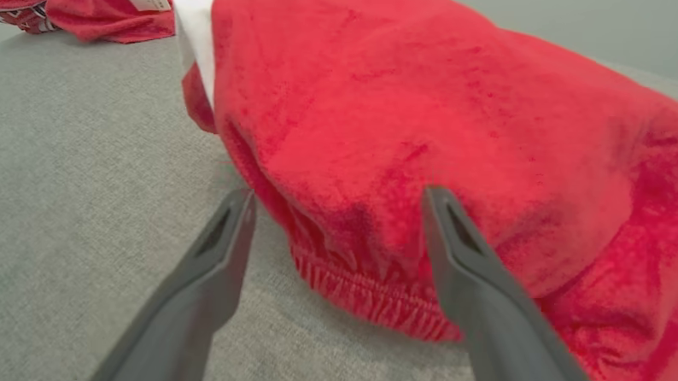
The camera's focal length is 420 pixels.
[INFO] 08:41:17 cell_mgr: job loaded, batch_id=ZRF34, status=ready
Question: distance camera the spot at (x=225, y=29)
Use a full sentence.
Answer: From the lens, the spot at (x=225, y=29) is about 12.8 centimetres away.

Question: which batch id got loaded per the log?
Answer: The log shows batch ID ZRF34.

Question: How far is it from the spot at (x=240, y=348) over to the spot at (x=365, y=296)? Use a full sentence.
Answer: The 3D distance between the spot at (x=240, y=348) and the spot at (x=365, y=296) comes to 5.8 centimetres.

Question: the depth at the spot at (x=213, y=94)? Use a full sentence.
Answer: From the lens, the spot at (x=213, y=94) is about 13.0 centimetres away.

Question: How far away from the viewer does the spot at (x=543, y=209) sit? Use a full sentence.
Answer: The distance from the camera to the spot at (x=543, y=209) is 11.2 centimetres.

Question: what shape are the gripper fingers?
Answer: They're long and narrow, tapering toward rounded tips.

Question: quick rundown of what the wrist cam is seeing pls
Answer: Two dark grey gripper fingers reach in from the bottom, over a light grey textured surface. A large piece of bright red fabric with a ribbed, gathered edge lies in front of them. More red fabric is partly visible at the top left.

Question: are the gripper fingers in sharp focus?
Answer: No, a bit blurry

